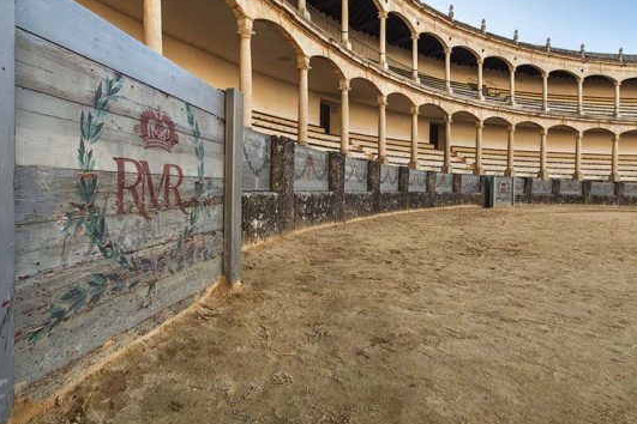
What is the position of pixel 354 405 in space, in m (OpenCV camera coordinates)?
(0.15, 0.85, 1.69)

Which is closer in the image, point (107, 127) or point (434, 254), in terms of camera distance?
point (107, 127)

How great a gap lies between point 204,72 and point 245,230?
1088 centimetres

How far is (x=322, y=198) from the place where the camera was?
306 inches

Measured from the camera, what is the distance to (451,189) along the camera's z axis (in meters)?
16.7

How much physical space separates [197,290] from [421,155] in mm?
22931

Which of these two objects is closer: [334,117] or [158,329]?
[158,329]

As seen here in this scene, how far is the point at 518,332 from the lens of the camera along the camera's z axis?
103 inches

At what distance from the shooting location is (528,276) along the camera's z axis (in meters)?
4.25

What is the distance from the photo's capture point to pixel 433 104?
71.8 feet

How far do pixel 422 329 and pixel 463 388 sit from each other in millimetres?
711

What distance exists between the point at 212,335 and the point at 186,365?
375 millimetres

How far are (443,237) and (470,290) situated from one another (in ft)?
12.0

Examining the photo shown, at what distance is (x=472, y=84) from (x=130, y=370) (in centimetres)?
3084

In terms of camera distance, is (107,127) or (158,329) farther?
(158,329)

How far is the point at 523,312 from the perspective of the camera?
3.04 m

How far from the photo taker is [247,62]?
10.2 m

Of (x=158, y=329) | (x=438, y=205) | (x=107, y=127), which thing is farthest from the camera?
(x=438, y=205)

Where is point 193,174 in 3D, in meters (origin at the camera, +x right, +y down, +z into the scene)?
(-0.89, -0.27, 2.53)

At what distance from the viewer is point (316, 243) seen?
5725mm

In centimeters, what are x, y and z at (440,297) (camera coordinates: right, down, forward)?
(105, 74, 334)

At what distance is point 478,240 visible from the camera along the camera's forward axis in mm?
6918

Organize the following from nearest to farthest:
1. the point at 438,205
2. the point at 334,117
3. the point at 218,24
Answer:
1. the point at 218,24
2. the point at 438,205
3. the point at 334,117
